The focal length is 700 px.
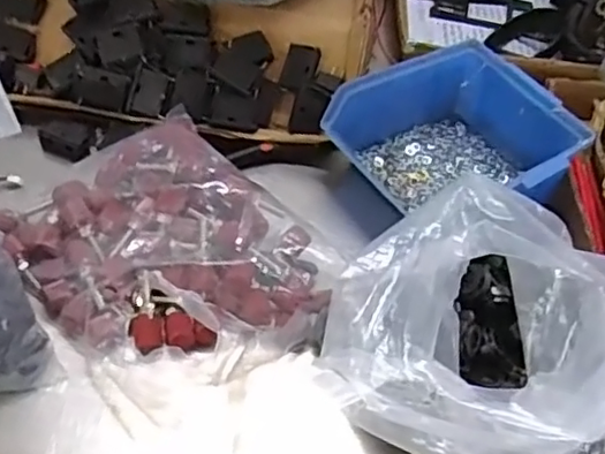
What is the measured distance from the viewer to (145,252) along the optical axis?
398mm

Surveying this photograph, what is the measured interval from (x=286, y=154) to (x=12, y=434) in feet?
0.820

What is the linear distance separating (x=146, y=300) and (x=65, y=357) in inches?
2.11

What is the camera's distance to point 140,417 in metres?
0.377

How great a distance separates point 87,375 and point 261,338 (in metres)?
0.098

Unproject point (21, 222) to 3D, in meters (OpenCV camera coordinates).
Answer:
(-0.171, -0.002, 0.427)

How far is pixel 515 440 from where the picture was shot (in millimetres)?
281

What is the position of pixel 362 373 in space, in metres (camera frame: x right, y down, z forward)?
(0.023, 0.057, 0.269)

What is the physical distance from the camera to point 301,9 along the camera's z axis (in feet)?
1.716

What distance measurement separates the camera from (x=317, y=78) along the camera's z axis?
50.7 centimetres

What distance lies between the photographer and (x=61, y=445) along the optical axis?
36.9cm

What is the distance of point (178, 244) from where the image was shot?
40.8cm

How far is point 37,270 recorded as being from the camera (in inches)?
16.16

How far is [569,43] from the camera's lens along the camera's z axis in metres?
0.581

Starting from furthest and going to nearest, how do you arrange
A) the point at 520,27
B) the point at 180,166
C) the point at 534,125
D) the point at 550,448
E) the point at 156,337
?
the point at 520,27
the point at 534,125
the point at 180,166
the point at 156,337
the point at 550,448

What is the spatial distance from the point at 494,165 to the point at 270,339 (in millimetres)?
229

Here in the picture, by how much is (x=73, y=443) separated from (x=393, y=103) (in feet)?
0.992

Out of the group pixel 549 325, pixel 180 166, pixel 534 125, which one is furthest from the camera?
pixel 534 125

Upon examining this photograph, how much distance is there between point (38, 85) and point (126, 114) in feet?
0.250

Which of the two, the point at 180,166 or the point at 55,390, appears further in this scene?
the point at 180,166

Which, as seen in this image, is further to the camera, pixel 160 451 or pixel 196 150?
pixel 196 150

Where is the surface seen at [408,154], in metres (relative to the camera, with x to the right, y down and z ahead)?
(0.077, -0.052, 0.508)

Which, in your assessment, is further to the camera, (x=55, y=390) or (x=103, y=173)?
(x=103, y=173)
